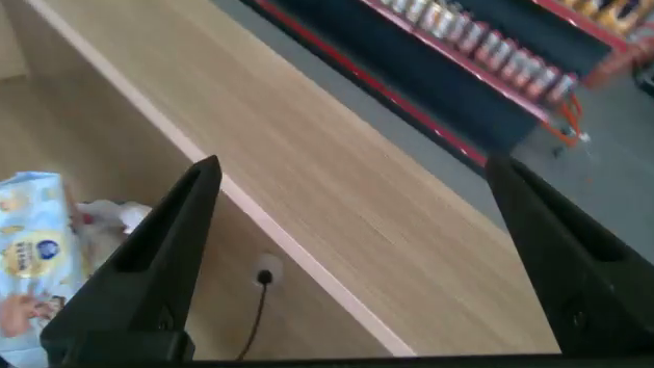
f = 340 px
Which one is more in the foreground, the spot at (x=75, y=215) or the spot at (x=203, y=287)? the spot at (x=75, y=215)
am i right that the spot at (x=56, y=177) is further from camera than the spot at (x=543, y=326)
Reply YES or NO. YES
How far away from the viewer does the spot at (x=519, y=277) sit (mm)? 355 mm
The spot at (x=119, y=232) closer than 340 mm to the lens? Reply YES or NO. NO
